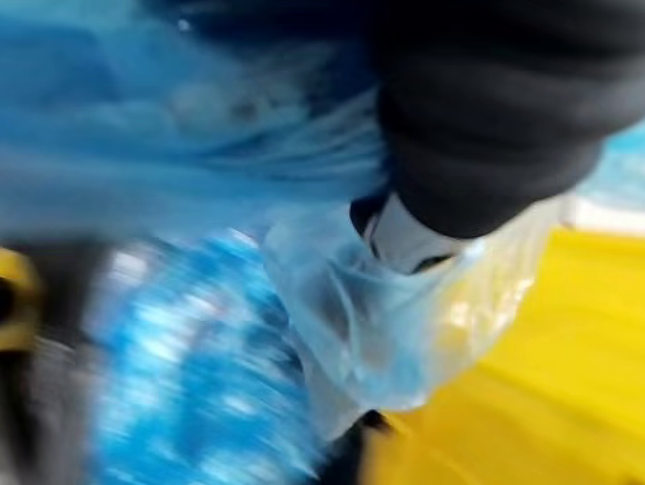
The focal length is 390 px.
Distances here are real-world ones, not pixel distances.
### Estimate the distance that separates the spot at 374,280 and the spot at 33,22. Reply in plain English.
Close to 9.8 cm.

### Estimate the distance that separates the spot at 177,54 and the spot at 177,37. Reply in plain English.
Close to 0.4 cm.

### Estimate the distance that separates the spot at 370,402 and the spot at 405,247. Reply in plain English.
Close to 6.0 cm.

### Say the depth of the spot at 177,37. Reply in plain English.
Depth: 8.3 cm.

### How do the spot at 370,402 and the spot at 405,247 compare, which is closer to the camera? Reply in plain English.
The spot at 405,247, by the look of it.

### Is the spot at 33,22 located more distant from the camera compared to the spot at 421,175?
Yes.

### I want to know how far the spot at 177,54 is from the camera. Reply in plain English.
8.6 cm or so.

